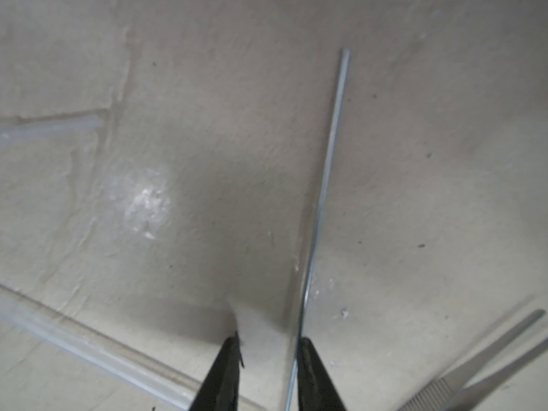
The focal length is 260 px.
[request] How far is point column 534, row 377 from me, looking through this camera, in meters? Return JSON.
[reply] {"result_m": 0.132}
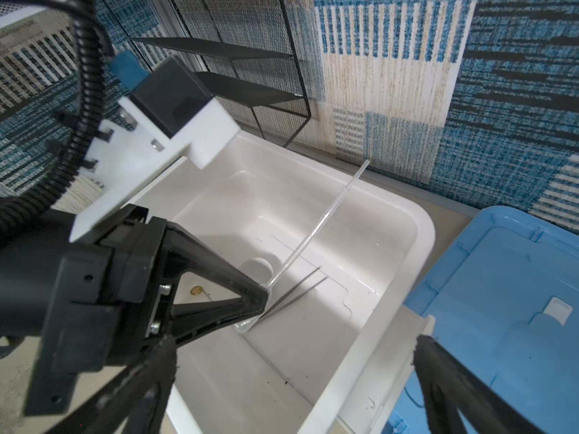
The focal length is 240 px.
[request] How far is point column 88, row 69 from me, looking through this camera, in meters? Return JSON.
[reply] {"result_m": 0.111}
